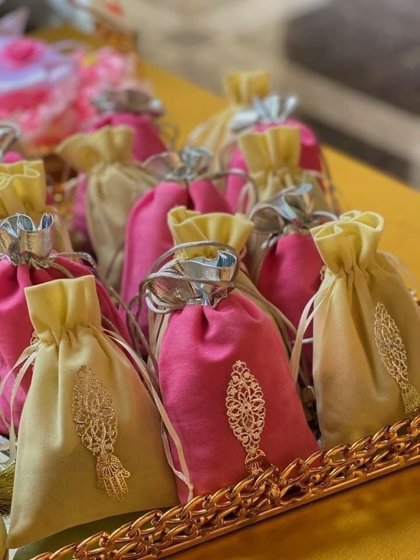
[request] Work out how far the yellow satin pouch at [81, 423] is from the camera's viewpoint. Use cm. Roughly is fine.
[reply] 75 centimetres
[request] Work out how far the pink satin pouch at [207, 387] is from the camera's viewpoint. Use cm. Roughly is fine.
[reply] 76 centimetres
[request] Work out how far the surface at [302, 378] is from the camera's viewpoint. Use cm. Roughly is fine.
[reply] 84 centimetres
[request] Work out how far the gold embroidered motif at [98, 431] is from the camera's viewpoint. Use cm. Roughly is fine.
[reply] 76 centimetres
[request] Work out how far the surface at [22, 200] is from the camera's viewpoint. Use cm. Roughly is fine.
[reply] 88 centimetres
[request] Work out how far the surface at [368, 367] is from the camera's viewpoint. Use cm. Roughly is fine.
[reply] 80 centimetres
